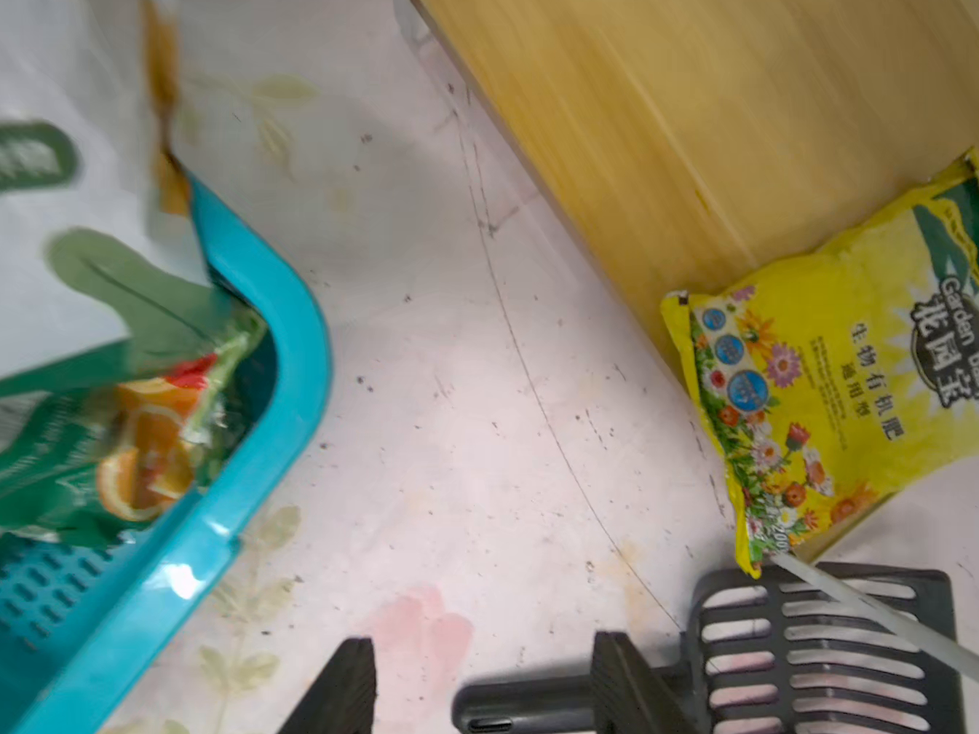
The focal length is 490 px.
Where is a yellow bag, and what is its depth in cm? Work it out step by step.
Location: (857, 363)
Endpoints: (808, 254), (916, 478)
Size in the image = √((916 − 808)² + (478 − 254)²) = 249 px
Physical size ≈ 9.3 cm
Depth = focal length × physical size ÷ size in the image = 490 × 9.3 ÷ 249 = 18.3 cm
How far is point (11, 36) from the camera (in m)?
0.09
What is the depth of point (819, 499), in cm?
19.0
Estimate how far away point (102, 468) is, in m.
0.16
